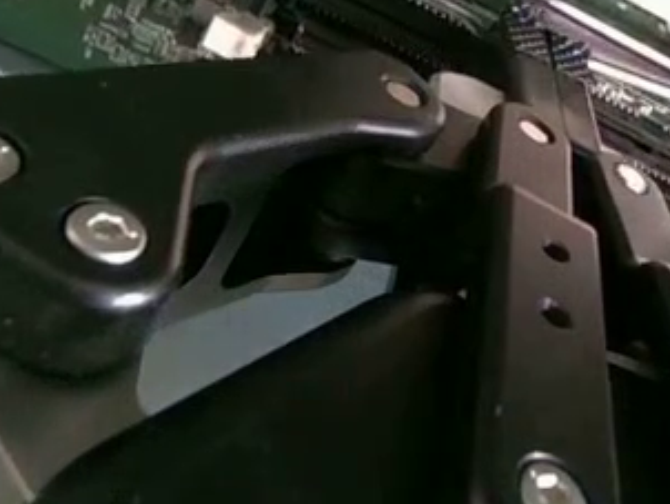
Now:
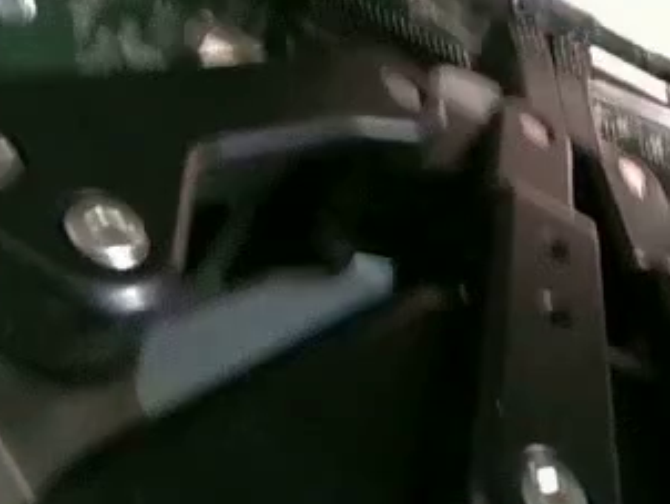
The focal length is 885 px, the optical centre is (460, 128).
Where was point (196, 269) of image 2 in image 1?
on the gripper
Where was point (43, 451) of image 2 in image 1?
on the gripper
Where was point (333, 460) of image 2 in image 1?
on the gripper
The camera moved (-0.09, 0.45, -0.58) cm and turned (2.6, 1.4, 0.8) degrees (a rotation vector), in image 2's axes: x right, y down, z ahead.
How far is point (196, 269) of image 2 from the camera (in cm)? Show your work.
Match in image 1: it moves with the camera, so can't triangulate
Depth by eye ≈ 9.3 cm
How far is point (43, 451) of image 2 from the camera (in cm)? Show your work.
Match in image 1: it moves with the camera, so can't triangulate
Depth by eye ≈ 6.4 cm
